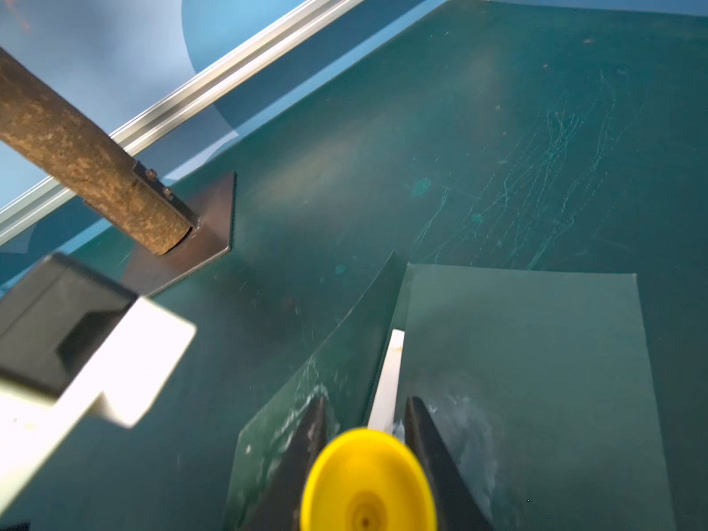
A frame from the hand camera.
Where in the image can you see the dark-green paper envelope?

<529, 367>

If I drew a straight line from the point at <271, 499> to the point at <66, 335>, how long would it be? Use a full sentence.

Taking depth into account, the point at <271, 499> and the point at <66, 335> are 7.4 cm apart.

